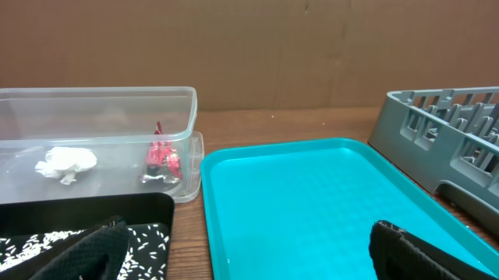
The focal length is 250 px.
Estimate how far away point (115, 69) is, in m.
0.53
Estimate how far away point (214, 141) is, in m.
0.48
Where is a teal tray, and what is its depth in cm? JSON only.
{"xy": [300, 194], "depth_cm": 36.0}
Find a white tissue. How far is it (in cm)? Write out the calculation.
Location: (68, 160)
Edges: (53, 147), (74, 175)
Apparent span = sqrt((74 - 53)^2 + (175 - 147)^2) = 35 px
Real span: about 4.0 cm
Distance from the camera = focal length * real span / apparent span = 250 * 4.0 / 35 = 28.6 cm
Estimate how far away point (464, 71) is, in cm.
67.1
